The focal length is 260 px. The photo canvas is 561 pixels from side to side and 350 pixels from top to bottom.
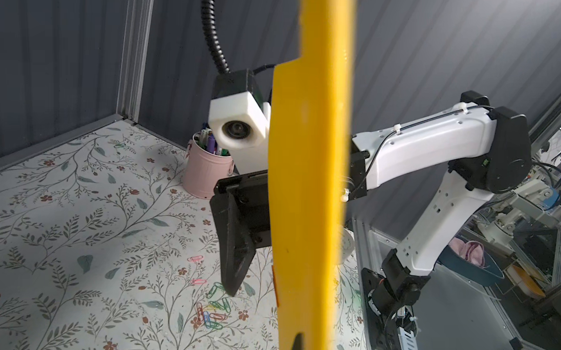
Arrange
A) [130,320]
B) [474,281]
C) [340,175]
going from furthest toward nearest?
[474,281] → [130,320] → [340,175]

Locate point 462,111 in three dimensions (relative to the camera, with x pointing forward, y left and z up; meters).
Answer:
(0.352, -0.257, 0.083)

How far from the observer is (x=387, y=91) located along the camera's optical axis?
2.194 ft

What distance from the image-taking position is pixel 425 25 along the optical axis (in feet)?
1.964

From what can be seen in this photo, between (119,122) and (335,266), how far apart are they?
806mm

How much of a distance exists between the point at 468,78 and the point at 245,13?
0.558 metres

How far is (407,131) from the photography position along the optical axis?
1.142ft

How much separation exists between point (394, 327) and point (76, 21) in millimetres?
861

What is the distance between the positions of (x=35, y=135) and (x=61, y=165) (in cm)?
9.8

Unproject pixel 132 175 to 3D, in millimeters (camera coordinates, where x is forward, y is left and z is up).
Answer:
(603, 313, -5)

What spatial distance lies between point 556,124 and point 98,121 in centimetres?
113.5

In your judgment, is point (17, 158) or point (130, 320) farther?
point (17, 158)

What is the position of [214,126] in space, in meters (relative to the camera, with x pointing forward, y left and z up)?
(0.198, 0.046, 0.032)

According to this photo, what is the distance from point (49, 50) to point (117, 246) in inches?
14.28

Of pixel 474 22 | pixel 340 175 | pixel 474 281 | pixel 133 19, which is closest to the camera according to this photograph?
pixel 340 175

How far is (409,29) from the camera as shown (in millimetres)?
608

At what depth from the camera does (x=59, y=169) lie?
540 mm

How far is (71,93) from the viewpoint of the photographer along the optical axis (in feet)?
2.052

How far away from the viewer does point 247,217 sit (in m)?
0.254

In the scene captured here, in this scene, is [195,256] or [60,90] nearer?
[195,256]

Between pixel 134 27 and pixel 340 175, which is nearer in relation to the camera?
pixel 340 175

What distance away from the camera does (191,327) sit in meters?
0.397

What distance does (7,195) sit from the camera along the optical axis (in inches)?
18.13
